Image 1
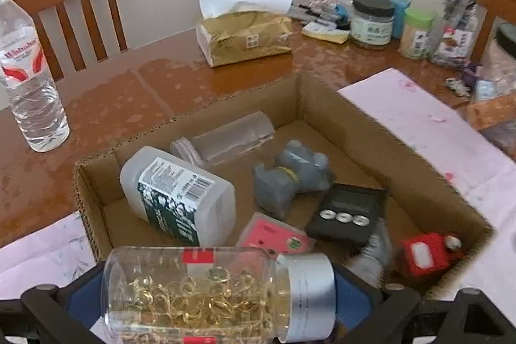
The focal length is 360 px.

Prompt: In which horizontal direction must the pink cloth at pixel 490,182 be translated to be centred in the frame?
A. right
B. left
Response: B

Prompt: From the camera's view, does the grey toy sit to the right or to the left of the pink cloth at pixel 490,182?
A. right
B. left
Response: B

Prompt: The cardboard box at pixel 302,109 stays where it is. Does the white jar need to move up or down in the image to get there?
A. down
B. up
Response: B

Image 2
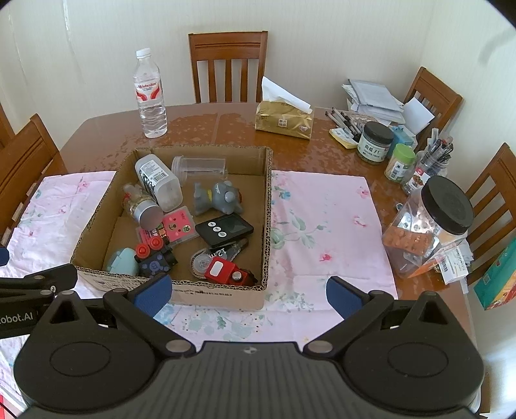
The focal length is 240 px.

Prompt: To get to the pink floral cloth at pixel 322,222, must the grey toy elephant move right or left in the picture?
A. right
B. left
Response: A

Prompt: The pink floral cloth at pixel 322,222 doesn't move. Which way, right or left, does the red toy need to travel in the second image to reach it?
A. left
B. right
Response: B

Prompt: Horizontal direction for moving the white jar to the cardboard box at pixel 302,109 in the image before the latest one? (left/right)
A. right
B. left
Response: A

